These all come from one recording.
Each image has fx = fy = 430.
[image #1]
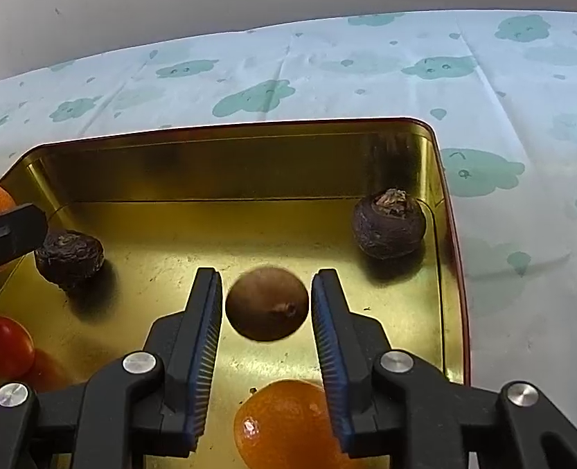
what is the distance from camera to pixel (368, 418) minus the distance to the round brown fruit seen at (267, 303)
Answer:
Around -0.041 m
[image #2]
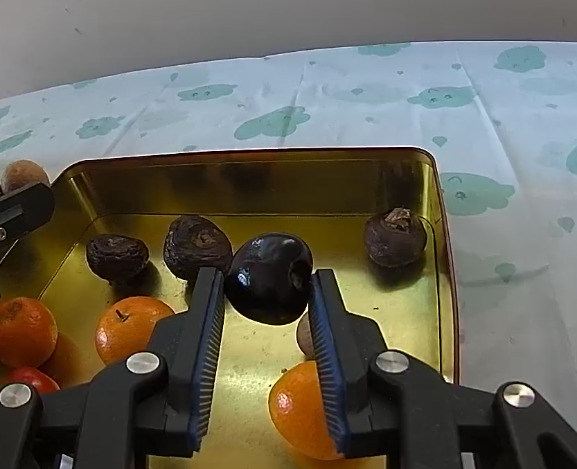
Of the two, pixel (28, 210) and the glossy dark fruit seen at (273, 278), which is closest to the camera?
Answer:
The glossy dark fruit seen at (273, 278)
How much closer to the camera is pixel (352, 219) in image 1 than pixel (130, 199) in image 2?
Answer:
0.086 m
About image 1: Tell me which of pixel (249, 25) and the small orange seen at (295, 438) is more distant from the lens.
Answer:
Pixel (249, 25)
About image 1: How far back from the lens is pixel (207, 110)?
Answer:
Around 0.326 m
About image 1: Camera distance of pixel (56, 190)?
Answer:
Around 0.250 m
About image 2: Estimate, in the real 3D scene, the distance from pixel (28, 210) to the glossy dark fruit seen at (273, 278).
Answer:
Around 0.111 m
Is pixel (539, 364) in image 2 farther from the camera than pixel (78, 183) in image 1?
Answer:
Nope
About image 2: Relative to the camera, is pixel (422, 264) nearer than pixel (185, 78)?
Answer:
Yep
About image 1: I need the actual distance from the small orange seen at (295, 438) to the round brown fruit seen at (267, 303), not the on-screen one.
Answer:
Around 0.042 m
